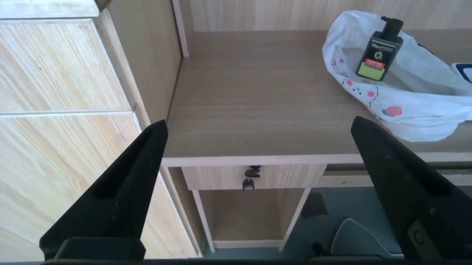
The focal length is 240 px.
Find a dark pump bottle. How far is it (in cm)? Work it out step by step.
Position in the image: (386, 43)
Opposite edges: (368, 42), (395, 55)
Span in the image = √((395 − 368)² + (55 − 42)²) = 30 px
Real span ≈ 6.4 cm
Distance = focal length × real span / span in the image = 240 × 6.4 / 30 = 51.2 cm
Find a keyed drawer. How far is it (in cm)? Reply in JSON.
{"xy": [281, 176], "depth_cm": 51.2}
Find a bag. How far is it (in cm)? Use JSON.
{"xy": [418, 101], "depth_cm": 40.9}
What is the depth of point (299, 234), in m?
1.039
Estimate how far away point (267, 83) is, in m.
0.568
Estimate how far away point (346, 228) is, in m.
1.054
